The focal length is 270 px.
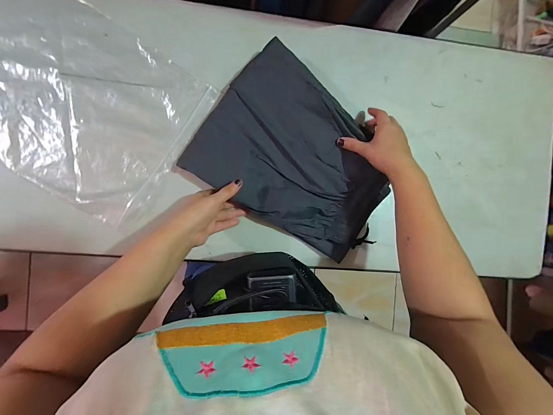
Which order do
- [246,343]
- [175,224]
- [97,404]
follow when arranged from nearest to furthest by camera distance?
[97,404] → [246,343] → [175,224]

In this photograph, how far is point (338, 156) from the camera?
463 mm

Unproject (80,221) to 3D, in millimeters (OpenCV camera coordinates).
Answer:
(-327, 24, 451)

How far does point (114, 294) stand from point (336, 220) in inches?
13.19

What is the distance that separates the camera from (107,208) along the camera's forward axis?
1.492 ft

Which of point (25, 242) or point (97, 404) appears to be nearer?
point (97, 404)

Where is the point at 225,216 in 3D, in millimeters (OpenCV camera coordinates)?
(-86, 16, 456)

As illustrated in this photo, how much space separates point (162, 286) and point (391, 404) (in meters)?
0.286

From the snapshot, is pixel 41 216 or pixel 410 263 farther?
pixel 41 216

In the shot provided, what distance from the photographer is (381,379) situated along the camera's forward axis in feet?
0.596

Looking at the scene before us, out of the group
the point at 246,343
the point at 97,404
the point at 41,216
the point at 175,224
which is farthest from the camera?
the point at 41,216

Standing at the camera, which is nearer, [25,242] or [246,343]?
[246,343]

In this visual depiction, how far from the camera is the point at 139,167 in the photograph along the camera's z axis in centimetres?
46.1

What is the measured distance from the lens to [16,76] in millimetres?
436

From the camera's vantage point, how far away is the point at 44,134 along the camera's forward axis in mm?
443

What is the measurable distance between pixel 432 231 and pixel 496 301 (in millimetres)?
1335

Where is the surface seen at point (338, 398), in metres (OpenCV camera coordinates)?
(0.041, 0.125, 0.178)

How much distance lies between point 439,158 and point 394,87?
0.160m

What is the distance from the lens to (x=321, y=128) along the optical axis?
45.2 centimetres

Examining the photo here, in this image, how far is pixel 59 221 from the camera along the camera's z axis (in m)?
0.451

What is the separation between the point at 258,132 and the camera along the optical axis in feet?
1.469

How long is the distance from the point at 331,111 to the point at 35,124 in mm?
486

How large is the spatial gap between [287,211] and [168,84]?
297 mm
